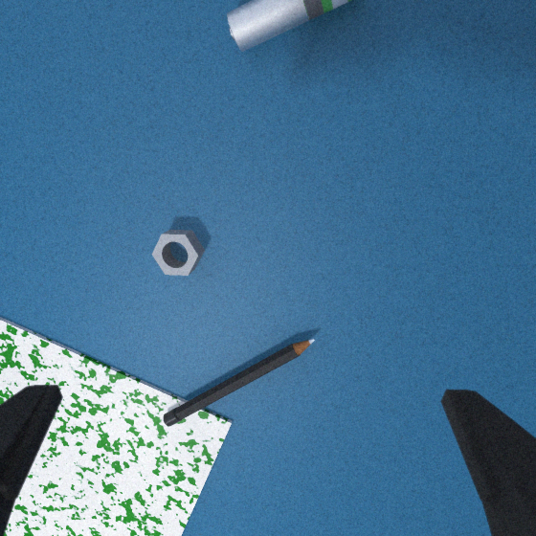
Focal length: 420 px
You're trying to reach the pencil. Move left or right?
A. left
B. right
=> A
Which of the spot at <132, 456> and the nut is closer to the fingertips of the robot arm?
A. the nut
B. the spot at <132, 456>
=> A
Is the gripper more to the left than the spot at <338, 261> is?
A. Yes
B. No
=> A
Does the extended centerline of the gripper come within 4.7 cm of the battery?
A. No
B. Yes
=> A
